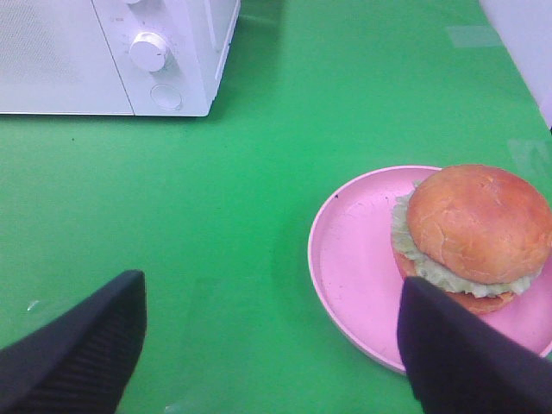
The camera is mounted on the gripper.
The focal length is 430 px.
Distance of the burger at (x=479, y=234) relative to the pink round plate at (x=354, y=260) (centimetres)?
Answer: 12.1
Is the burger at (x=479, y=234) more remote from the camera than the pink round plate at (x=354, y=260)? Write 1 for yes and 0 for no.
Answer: 0
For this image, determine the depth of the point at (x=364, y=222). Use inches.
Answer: 16.6
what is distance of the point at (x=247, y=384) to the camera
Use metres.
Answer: 0.336
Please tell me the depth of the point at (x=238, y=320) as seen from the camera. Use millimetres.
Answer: 369
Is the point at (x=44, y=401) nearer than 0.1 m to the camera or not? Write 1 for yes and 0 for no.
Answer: 1
